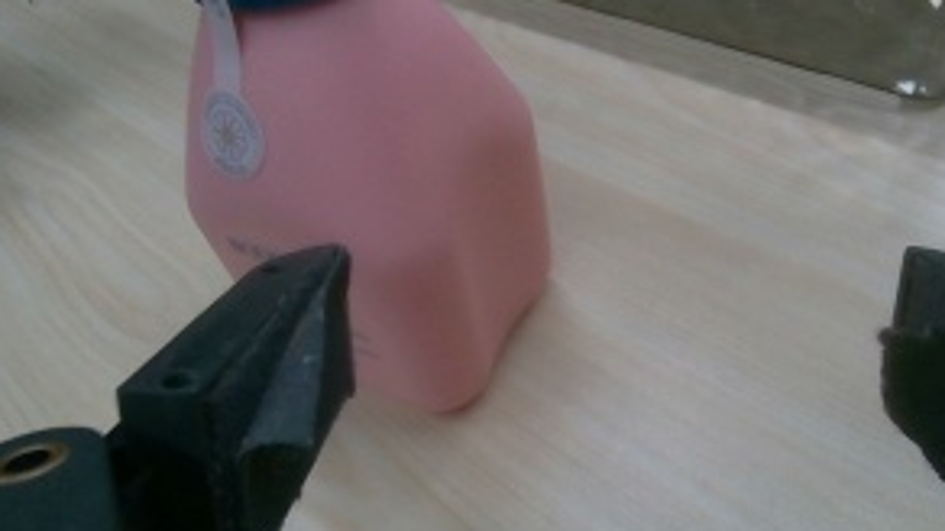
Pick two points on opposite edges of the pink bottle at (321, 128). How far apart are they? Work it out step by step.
True size ~ 7.2 cm
Opposite edges: (190, 144), (524, 104)
Size in the image = sqrt((524 - 190)**2 + (144 - 104)**2) = 336 px
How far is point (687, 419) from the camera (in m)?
0.18
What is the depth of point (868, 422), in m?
0.18
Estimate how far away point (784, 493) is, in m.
0.17
